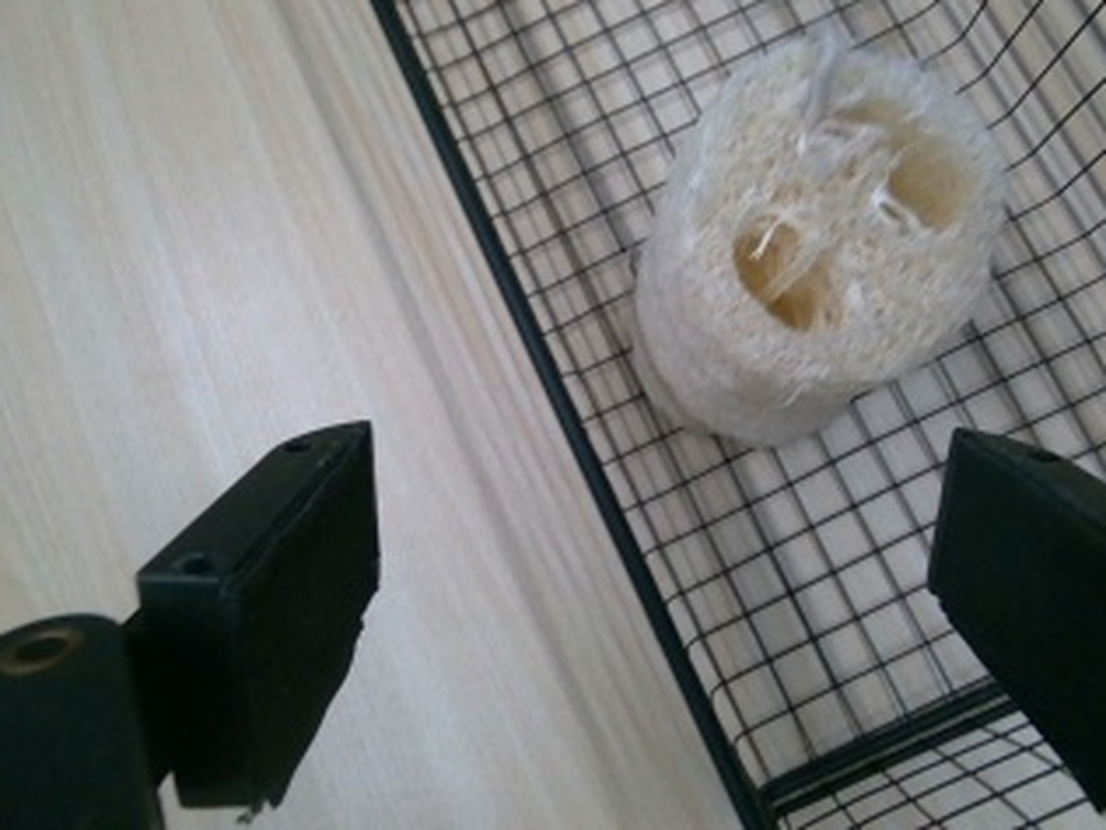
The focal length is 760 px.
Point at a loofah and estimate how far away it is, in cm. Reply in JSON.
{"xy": [820, 236], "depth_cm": 13.3}
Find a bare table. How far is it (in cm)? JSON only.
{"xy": [47, 253], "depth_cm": 23.2}
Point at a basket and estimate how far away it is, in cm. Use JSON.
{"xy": [1065, 425], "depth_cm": 20.4}
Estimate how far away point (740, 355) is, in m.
0.13
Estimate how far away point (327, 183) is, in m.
0.23
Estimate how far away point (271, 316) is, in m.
0.22
